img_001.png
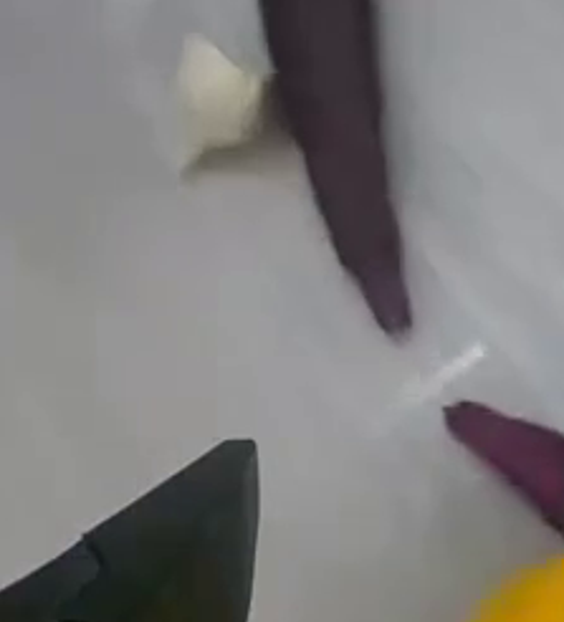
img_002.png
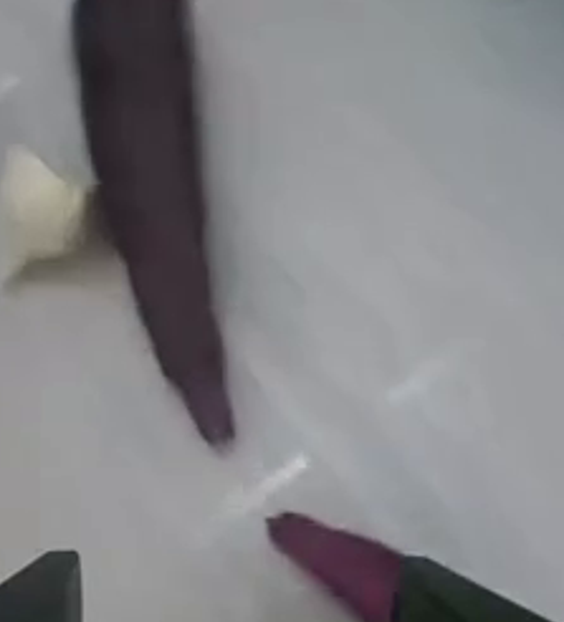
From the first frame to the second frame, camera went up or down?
up

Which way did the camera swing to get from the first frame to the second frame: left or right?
right

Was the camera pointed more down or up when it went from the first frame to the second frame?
up

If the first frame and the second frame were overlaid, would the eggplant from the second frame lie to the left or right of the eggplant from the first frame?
left

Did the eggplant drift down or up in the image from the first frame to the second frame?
down

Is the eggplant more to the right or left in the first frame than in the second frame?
right

